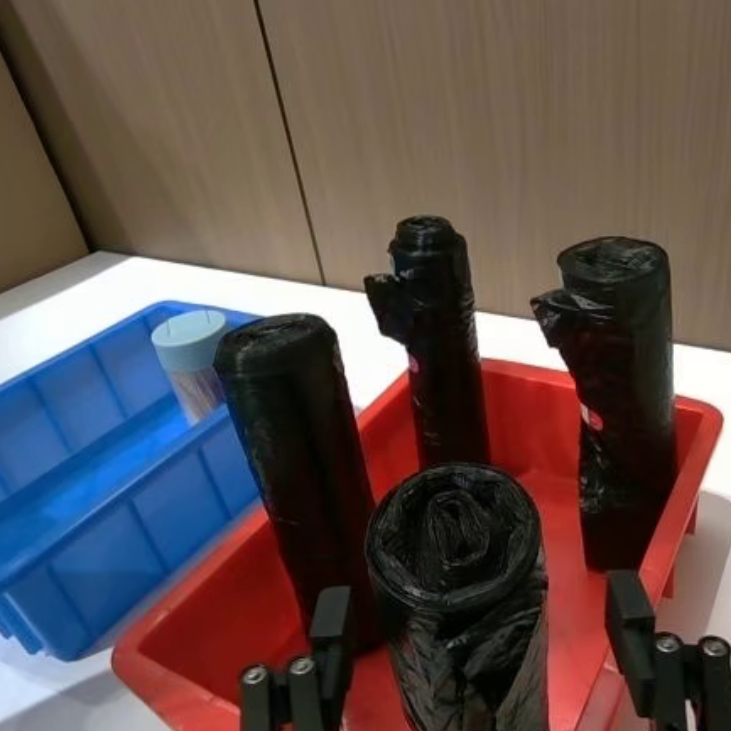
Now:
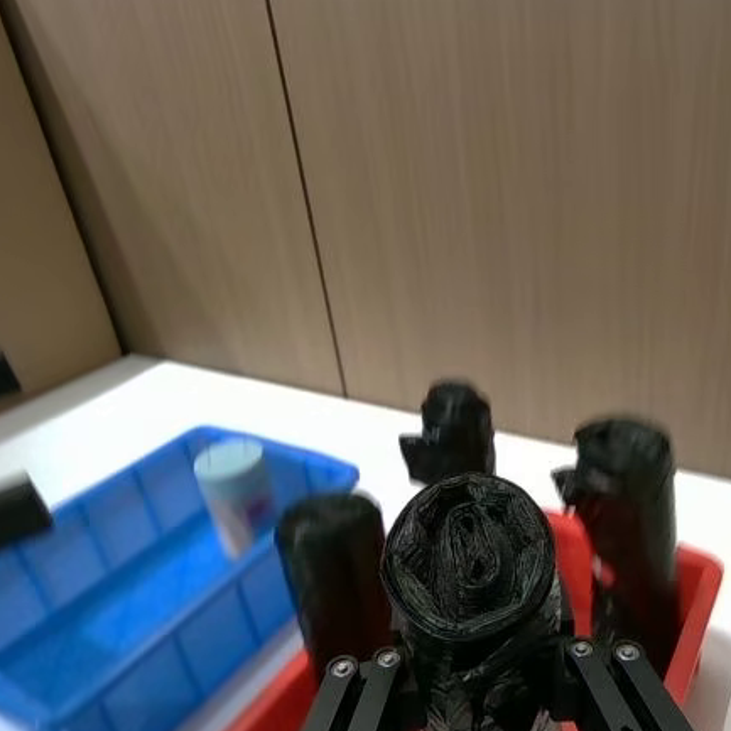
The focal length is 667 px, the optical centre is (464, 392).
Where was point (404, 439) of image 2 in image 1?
[370, 278]
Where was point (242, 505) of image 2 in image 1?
[203, 375]
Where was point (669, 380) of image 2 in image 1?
[667, 242]
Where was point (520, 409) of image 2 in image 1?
[508, 285]
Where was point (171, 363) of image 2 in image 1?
[140, 258]
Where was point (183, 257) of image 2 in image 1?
[143, 137]
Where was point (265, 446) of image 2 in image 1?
[228, 316]
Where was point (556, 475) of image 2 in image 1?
[538, 301]
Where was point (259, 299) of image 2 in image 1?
[227, 180]
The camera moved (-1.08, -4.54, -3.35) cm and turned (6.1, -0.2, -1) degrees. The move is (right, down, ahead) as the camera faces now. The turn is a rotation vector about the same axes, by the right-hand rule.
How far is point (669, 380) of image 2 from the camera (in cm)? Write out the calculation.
In image 1: (667, 242)
Lens distortion: small
With the camera's turn undone = (667, 242) rotated by (-6.1, 0.2, 1) degrees = (668, 319)
Disparity in y = 319 - 380 = -61 px
Pixels from centre = 319 - 392 = -73 px
Depth = (focal length * move down - pixels from centre * move ahead) / disparity = (667 * (-4.54) - (-73) * (-3.35)) / (-61) = (-3028.18 - 244.55) / (-61) = -3272.73 / (-61) = 53.7 cm
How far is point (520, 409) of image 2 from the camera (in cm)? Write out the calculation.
In image 1: (508, 285)
Lens distortion: small
With the camera's turn undone = (508, 285) rotated by (-6.1, 0.2, 1) degrees = (511, 358)
Disparity in y = 358 - 409 = -51 px
Pixels from centre = 358 - 392 = -34 px
Depth = (focal length * move down - pixels from centre * move ahead) / disparity = (667 * (-4.54) - (-34) * (-3.35)) / (-51) = (-3028.18 - 113.9) / (-51) = -3142.08 / (-51) = 61.6 cm
